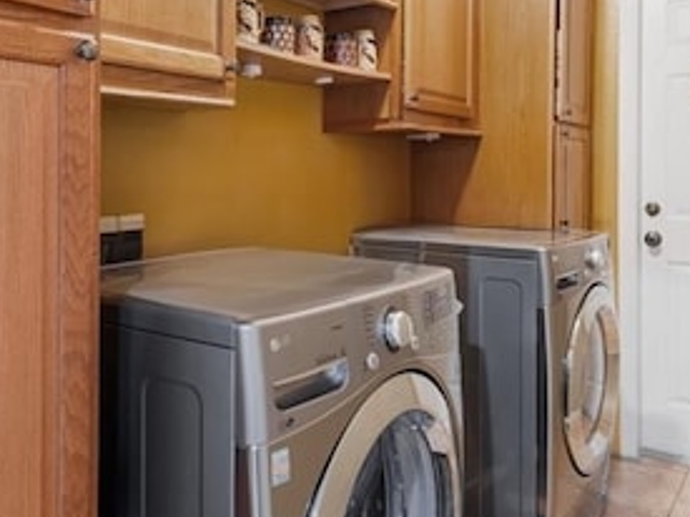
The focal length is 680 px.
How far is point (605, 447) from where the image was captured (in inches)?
96.9

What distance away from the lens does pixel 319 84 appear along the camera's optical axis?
7.57ft

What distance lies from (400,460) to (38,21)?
42.4 inches

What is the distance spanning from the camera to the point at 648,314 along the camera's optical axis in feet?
9.74

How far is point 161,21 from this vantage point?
137cm

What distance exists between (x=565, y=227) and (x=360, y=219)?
0.83 meters

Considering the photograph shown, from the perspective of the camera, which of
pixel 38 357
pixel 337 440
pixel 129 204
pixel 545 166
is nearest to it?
pixel 38 357

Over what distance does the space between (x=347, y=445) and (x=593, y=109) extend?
2.33 meters

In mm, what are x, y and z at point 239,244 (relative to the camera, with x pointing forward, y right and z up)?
(2127, -335, 51)

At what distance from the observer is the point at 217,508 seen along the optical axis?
3.46 feet

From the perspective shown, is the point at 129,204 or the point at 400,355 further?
the point at 129,204

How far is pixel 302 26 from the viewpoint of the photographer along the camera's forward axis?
1.91 metres

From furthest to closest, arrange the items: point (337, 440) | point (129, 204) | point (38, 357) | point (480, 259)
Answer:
1. point (480, 259)
2. point (129, 204)
3. point (337, 440)
4. point (38, 357)

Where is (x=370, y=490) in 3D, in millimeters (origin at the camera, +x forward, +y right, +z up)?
(1446, 49, -474)

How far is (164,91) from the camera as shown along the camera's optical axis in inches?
55.4

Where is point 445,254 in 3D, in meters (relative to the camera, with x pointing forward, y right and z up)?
(2.19, 0.32, 0.02)

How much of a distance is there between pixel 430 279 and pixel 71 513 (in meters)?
0.78

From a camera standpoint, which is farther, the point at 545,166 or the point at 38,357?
the point at 545,166

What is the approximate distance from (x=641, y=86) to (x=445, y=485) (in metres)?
2.13

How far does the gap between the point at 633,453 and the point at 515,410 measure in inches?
49.2

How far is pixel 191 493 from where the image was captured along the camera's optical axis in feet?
3.58

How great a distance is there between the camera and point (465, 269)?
216 centimetres

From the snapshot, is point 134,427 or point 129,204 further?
point 129,204
